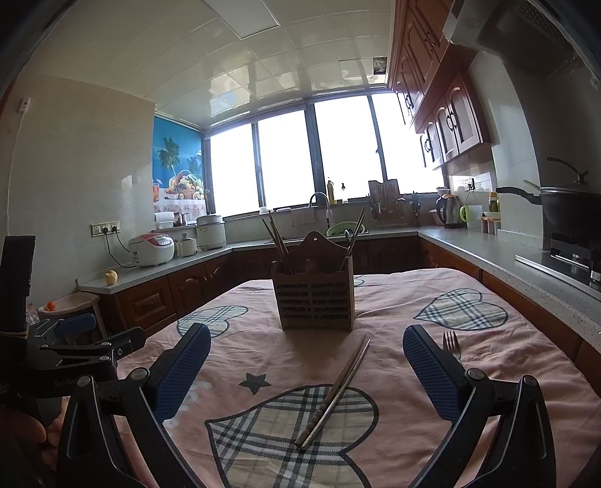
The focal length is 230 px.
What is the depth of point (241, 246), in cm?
179.4
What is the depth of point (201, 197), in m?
2.442
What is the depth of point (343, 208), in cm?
209.3
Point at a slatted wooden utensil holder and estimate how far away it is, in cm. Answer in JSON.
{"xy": [314, 300], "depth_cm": 42.6}
